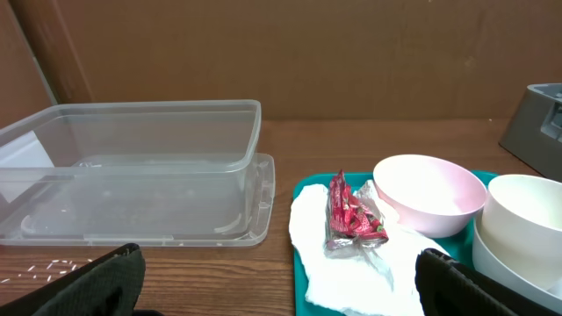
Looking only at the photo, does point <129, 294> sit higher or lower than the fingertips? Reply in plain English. Point <129, 294> is lower in the photo.
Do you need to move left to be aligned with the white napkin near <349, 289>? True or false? False.
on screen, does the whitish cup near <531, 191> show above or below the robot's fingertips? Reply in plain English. In the photo, the whitish cup near <531, 191> is above the robot's fingertips.
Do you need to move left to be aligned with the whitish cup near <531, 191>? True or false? False.
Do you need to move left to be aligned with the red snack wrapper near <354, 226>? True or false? False.
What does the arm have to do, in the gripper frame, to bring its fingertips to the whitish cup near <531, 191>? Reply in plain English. In gripper coordinates, the offset from the fingertips to the whitish cup near <531, 191> is 0.230 m to the right, 0.069 m down and 0.149 m forward.
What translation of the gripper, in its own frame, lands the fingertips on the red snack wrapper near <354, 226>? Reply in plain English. In the end effector's own frame, reaching the red snack wrapper near <354, 226> takes a move of 0.077 m to the right, 0.125 m down and 0.169 m forward.
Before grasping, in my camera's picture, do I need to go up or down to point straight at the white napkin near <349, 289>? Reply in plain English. In the wrist camera image, pointing straight at the white napkin near <349, 289> requires the gripper to move down.
